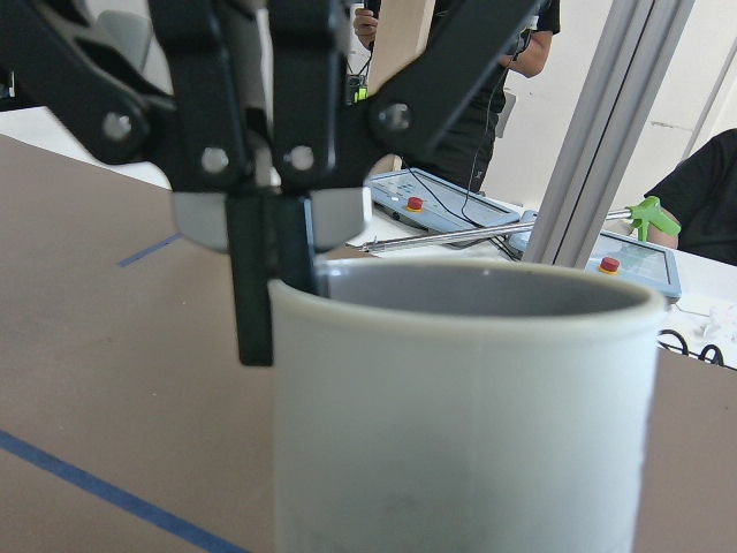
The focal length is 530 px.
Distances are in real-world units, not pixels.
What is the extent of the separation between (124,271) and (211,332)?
0.131 meters

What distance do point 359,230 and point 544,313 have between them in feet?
0.202

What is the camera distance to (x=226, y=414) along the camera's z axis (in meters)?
0.380

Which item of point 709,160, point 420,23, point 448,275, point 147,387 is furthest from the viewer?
point 709,160

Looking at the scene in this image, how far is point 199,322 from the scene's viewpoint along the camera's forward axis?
0.472 m

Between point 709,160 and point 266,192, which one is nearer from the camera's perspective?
point 266,192

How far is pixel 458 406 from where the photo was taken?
91 mm

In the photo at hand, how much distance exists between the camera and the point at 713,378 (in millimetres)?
539

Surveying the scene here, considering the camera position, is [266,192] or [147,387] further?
[147,387]

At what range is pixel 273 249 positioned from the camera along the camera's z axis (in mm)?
123

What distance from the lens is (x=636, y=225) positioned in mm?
1075

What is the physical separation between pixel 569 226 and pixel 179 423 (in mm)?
393

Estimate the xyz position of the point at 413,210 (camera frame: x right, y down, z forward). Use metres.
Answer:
(0.084, -0.122, 1.011)

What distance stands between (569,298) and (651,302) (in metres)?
0.030

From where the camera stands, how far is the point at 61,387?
0.375 m

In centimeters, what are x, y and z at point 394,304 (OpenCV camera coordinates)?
(0.7, 0.9, 15.6)

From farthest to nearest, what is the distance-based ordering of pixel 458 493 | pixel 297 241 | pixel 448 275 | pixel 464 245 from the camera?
pixel 464 245, pixel 448 275, pixel 297 241, pixel 458 493

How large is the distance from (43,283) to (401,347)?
0.494m

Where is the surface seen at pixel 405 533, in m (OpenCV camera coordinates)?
(0.007, 0.047, 0.097)

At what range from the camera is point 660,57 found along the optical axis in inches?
17.62

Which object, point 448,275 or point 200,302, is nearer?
point 448,275

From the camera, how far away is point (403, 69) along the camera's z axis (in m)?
0.108

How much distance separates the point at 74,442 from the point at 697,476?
448 mm
